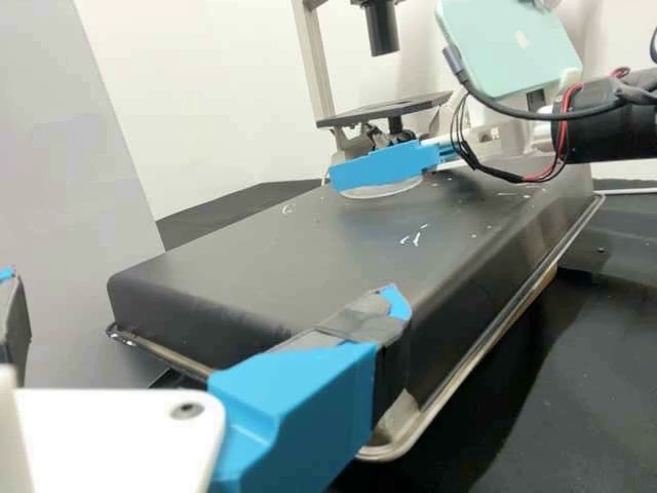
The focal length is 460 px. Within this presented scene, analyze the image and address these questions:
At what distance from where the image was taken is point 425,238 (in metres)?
0.294

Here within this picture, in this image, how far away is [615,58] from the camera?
665 mm

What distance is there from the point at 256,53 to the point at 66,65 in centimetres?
80.8

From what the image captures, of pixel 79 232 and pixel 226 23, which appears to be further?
pixel 226 23

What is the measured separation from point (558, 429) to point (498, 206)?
0.484 feet

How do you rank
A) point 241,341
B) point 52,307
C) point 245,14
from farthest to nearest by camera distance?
1. point 245,14
2. point 52,307
3. point 241,341

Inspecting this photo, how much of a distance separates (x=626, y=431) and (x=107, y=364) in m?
0.356

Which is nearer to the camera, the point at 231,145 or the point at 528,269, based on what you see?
the point at 528,269

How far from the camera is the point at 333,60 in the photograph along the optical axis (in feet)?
3.144

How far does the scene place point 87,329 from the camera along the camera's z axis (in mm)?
350

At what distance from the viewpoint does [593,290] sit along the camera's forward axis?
1.333 feet

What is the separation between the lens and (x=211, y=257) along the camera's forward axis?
34.1 centimetres

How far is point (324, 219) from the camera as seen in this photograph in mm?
384

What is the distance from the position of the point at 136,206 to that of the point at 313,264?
0.180 m

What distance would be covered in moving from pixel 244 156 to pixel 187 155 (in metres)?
0.160

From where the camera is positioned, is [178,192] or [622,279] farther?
[178,192]

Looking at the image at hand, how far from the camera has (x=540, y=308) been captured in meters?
0.398

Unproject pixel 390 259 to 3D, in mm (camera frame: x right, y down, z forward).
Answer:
(38, 7, 272)

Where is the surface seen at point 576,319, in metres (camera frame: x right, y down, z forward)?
(0.200, 0.057, 0.372)

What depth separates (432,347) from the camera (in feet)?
0.704

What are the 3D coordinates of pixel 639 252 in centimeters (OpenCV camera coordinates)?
(30.1, 0.4, 44.9)

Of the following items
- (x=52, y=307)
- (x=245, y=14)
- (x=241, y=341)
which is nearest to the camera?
(x=241, y=341)

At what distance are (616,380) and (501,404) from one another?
75 mm
